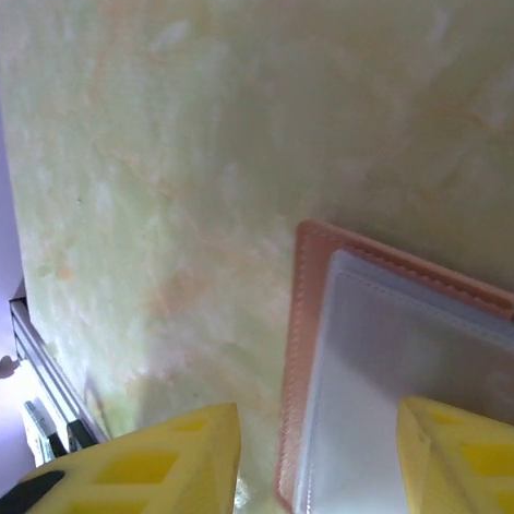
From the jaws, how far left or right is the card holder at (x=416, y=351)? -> 22 mm right.
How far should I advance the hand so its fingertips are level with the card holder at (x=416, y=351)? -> 9 mm.
